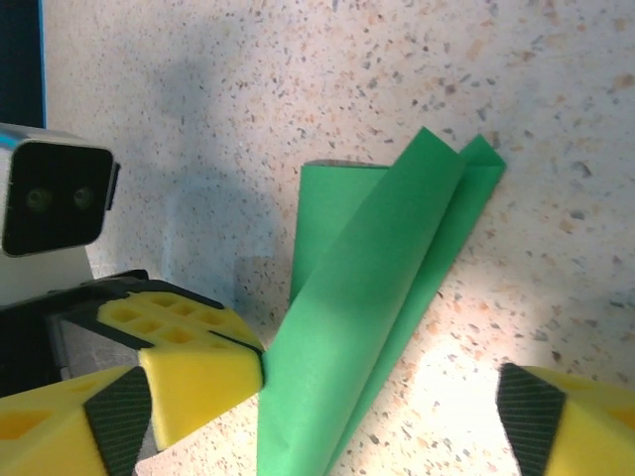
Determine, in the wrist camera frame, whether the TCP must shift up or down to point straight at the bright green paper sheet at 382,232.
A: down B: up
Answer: B
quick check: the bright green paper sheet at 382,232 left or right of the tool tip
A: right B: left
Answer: A
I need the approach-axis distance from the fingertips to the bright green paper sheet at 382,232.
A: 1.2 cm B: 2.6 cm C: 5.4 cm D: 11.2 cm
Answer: B
